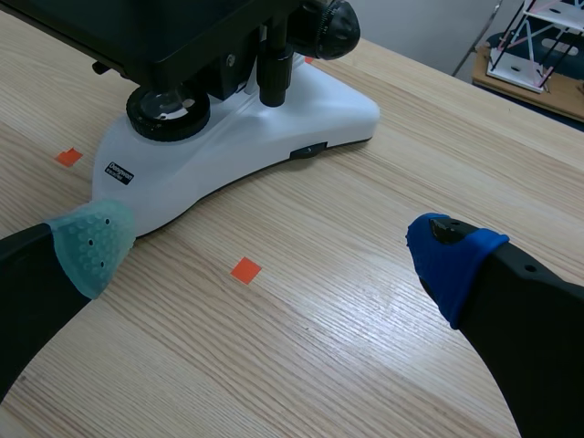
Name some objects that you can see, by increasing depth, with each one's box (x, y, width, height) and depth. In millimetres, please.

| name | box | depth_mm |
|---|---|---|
| orange tape square | [231, 257, 31, 28] | 311 |
| orange tape square | [56, 148, 27, 19] | 351 |

